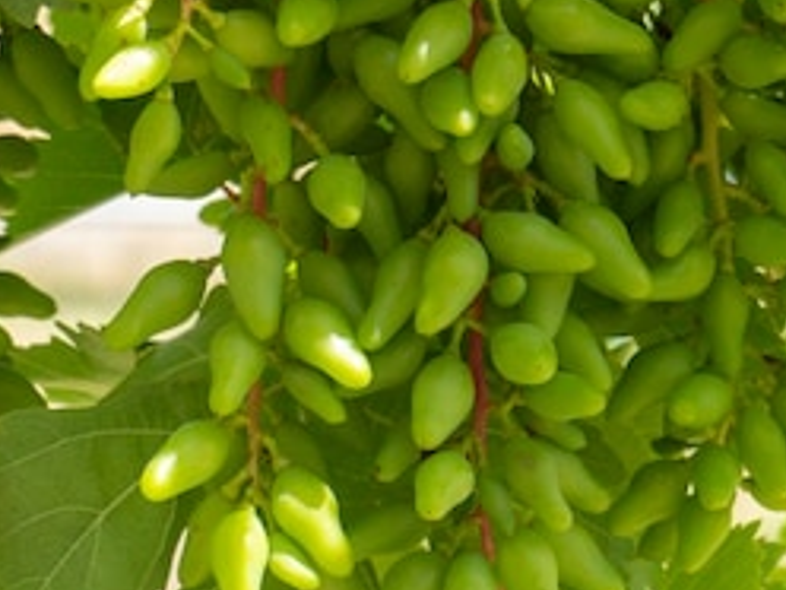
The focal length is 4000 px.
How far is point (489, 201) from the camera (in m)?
0.671
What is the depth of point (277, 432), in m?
0.669
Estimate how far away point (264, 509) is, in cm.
66.8
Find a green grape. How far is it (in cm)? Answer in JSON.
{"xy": [255, 274], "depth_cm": 65.0}
